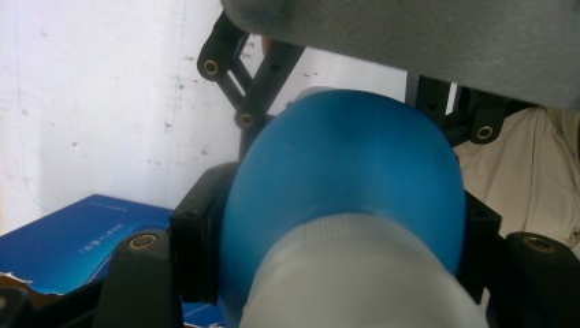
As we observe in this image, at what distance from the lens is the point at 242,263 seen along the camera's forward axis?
2.78 inches

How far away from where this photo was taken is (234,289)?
0.073m

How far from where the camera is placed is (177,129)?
0.339 m

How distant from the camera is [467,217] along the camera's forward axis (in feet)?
0.247

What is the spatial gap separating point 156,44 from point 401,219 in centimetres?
33.7

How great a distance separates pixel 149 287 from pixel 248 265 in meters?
0.022

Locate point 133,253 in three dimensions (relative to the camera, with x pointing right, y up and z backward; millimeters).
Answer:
(-34, -19, -64)

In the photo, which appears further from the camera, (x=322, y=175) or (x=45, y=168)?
(x=45, y=168)

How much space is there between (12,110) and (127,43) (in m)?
0.162

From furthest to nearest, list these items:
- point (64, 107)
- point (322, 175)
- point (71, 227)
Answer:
1. point (64, 107)
2. point (71, 227)
3. point (322, 175)

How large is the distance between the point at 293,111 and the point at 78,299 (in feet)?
0.208

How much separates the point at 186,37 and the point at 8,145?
25.4 centimetres

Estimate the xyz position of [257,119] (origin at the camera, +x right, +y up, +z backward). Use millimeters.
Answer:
(-11, 16, -104)

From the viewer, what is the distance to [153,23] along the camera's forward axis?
0.315m

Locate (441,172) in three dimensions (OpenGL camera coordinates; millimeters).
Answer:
(36, -2, -71)

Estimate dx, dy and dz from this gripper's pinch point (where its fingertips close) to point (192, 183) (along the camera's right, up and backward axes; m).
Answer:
(-0.127, -0.016, -0.240)

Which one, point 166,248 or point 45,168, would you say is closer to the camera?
point 166,248

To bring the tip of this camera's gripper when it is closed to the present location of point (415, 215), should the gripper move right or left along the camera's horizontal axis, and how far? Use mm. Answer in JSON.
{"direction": "right", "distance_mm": 18}

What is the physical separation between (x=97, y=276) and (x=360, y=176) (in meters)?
0.255

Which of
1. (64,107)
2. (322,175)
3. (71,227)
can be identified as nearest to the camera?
(322,175)

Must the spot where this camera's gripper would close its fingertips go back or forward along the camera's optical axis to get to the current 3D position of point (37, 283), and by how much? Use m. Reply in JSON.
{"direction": "forward", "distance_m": 0.100}

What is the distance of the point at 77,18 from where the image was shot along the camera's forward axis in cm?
31.7

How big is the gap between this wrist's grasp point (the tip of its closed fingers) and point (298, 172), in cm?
4.6

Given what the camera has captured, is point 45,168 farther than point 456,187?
Yes

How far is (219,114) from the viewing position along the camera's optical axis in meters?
0.334

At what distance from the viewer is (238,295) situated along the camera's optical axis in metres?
0.072

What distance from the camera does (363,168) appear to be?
66mm
